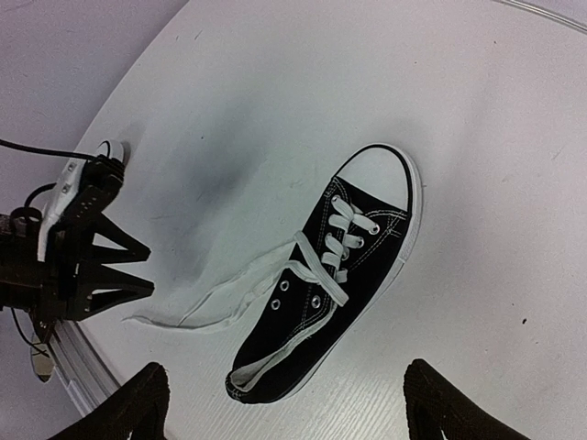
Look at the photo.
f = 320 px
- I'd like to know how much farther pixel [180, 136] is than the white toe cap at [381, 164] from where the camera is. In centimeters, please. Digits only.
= 16.2
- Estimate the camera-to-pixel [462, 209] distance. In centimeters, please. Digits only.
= 25.4
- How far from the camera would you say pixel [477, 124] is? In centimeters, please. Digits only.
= 27.0
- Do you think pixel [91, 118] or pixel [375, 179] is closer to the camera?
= pixel [375, 179]
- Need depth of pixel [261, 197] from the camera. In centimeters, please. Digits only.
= 33.3
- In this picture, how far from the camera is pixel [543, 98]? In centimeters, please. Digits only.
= 24.8
